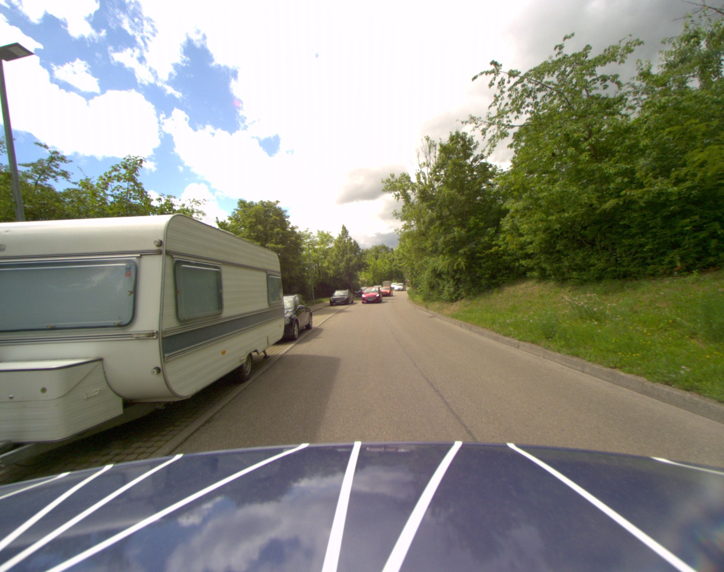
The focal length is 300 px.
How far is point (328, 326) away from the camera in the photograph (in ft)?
45.2

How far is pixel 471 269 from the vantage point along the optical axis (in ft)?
49.7

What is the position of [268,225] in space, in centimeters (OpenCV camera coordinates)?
(-690, -446, 2200)

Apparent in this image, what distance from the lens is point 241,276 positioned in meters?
4.84

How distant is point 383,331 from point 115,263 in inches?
381

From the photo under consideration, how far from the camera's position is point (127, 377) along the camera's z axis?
274 centimetres

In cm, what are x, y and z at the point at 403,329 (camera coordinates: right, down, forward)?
(170, 177, 1208)

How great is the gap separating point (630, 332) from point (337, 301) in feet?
75.5

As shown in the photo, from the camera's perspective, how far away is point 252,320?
530 centimetres

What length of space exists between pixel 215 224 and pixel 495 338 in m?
10.3

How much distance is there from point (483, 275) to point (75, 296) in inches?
559

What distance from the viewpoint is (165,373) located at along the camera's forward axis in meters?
2.93

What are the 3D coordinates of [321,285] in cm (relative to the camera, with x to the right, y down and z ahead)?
(-613, -11, 4515)

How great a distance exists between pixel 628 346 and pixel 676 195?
3.56 m

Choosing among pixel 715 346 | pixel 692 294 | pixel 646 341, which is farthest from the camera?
pixel 692 294

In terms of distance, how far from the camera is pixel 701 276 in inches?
268

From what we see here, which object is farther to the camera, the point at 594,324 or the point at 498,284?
the point at 498,284

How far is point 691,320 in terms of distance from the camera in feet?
16.0

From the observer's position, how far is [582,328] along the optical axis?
670 centimetres

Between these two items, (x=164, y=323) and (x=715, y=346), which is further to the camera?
(x=715, y=346)

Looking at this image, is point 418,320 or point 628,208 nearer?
point 628,208

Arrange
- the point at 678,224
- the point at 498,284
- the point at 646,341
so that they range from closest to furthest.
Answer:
the point at 646,341
the point at 678,224
the point at 498,284

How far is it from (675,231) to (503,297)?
21.1ft
